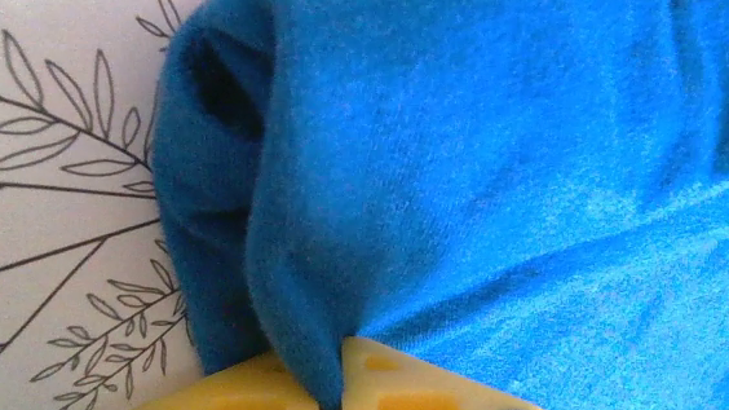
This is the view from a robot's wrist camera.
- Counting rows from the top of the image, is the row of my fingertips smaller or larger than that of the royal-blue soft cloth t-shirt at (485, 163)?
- larger
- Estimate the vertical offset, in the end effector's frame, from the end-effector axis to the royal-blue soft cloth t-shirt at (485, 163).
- up 0.036 m
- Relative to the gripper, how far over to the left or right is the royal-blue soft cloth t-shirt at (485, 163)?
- right 0.027 m
